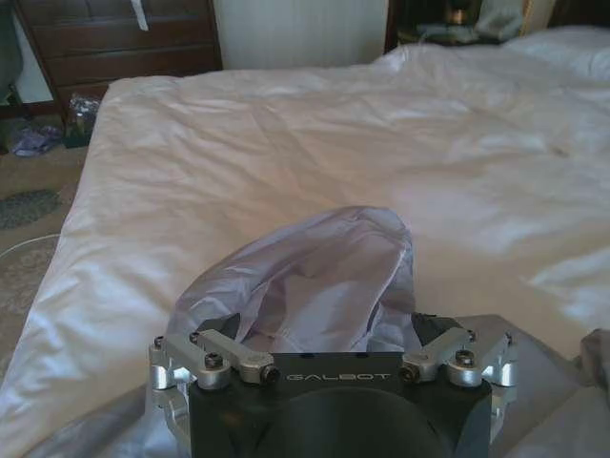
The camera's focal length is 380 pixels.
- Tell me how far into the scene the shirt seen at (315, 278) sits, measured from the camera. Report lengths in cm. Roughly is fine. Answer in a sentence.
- The depth of the shirt seen at (315, 278) is 40 centimeters.
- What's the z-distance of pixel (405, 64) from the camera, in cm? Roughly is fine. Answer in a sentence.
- The distance from the camera to pixel (405, 64) is 153 centimeters.
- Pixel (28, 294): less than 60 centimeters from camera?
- No
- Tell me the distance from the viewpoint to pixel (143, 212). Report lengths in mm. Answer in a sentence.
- In camera coordinates, pixel (143, 212) has a depth of 668 millimeters.
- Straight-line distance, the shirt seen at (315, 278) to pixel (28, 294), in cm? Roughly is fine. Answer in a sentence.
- The shirt seen at (315, 278) and pixel (28, 294) are 144 centimeters apart.
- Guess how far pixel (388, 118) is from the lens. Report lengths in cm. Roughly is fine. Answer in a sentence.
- The depth of pixel (388, 118) is 106 centimeters.
